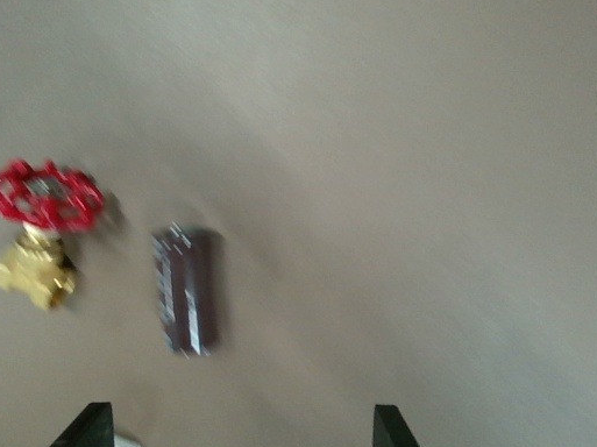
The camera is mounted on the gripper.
> Does the red handle come before or after the image centre in a right-to-left scan?
A) after
B) before
A
> From the camera's view, which side of the red handle should you push, left or right, to slide it toward the dark brown cylindrical electrolytic capacitor?
A) left
B) right
A
> For someone facing the lens head-on, which arm, left or right, could reach the dark brown cylindrical electrolytic capacitor without crossing their body?
A) right
B) left
A
